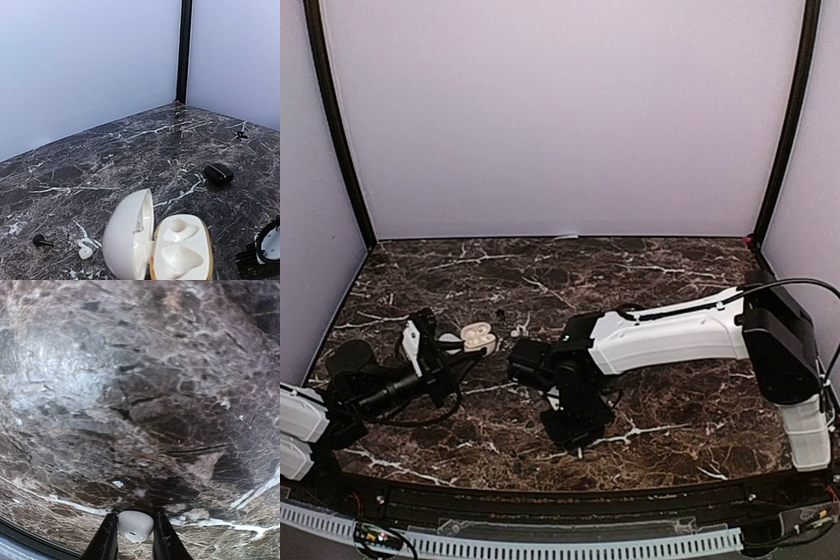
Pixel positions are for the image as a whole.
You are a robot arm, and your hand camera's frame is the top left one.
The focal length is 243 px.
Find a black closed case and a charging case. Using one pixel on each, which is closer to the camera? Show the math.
Black closed case: at (219, 173), depth ≈ 43.2 cm
Charging case: at (179, 261), depth ≈ 8.4 cm
Compare the depths: 8.4 < 43.2
Closer to the camera: charging case
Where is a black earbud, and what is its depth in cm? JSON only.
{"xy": [43, 242], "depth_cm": 27.3}
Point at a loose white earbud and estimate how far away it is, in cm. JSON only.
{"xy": [85, 251], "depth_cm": 27.6}
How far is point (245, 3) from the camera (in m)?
0.691
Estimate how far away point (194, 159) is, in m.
0.517
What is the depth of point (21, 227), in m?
0.298
